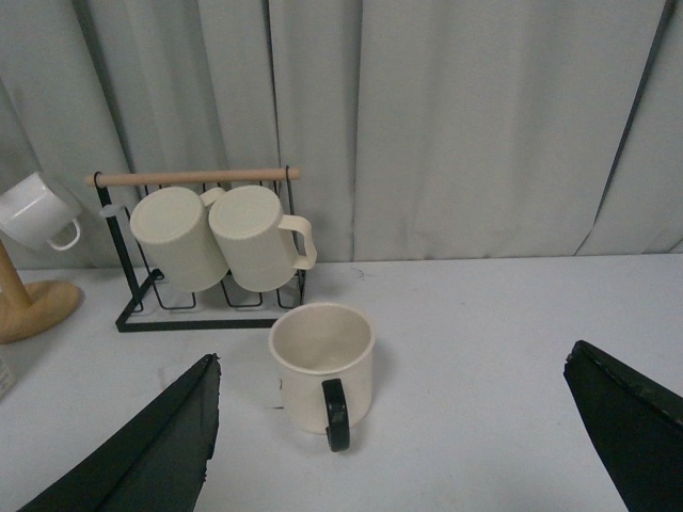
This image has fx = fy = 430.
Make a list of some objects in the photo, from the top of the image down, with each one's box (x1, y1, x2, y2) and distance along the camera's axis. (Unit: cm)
1. black metal dish rack: [91, 166, 306, 333]; 53.9 cm
2. white mug: [0, 173, 81, 251]; 48.2 cm
3. white mug: [209, 186, 317, 292]; 42.4 cm
4. white mug: [130, 187, 228, 292]; 42.5 cm
5. wooden mug stand: [0, 241, 80, 345]; 54.3 cm
6. white mug: [269, 303, 376, 451]; 43.8 cm

